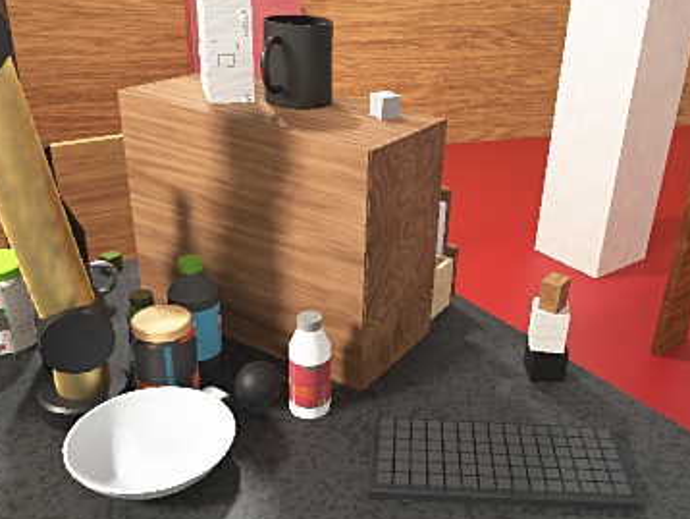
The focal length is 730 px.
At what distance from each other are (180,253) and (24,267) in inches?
11.25

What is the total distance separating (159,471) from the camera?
0.834 meters

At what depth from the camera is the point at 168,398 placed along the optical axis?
2.977ft

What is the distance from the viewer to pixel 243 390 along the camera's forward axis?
3.015 ft

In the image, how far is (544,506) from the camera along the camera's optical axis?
2.570 feet

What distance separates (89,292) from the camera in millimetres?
869

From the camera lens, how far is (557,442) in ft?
2.809

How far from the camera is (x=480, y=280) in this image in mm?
2676

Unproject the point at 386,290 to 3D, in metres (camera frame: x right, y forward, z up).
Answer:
(0.055, 0.956, -0.041)

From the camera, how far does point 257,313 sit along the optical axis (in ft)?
3.410

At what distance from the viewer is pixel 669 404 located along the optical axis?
6.583 ft

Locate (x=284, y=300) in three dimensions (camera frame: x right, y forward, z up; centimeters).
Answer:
(-8.1, 99.8, -5.5)

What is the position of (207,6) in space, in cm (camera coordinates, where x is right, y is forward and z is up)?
(-17.1, 94.2, 31.6)
